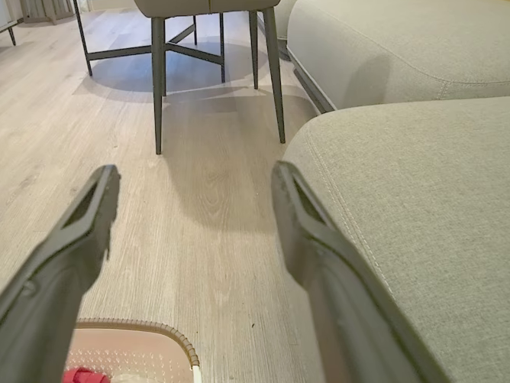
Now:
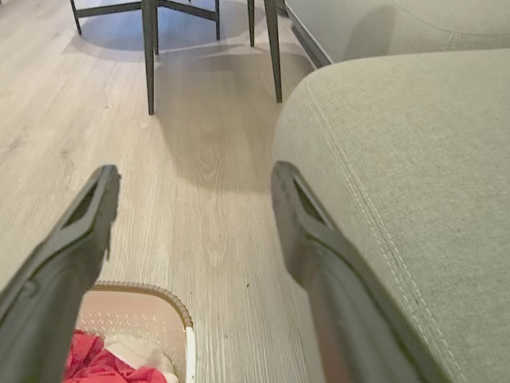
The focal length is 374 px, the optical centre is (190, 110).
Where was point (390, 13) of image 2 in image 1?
[386, 62]
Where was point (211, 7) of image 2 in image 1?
[216, 51]
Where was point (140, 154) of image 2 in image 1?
[148, 194]
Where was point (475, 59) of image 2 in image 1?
[464, 108]
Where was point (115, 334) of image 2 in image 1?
[122, 373]
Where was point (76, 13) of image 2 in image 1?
[88, 55]
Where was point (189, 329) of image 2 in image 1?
[196, 368]
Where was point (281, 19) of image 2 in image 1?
[283, 63]
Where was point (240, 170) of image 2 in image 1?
[245, 211]
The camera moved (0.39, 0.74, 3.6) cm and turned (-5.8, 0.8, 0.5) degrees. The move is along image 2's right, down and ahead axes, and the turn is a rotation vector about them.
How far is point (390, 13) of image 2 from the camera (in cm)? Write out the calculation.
Match in image 1: (386, 62)
Lens distortion: small
Without the rotation = (386, 62) rotated by (5.8, -0.8, -0.5) degrees = (382, 22)
Disparity in y = 22 - 13 = 9 px, too small to triangulate
Depth by eye ≈ 72.9 cm
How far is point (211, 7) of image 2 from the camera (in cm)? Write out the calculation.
Match in image 1: (216, 51)
Lens distortion: small
Without the rotation = (216, 51) rotated by (5.8, -0.8, -0.5) degrees = (211, 11)
Disparity in y = 11 - 7 = 4 px, too small to triangulate
Depth by eye ≈ 179.0 cm
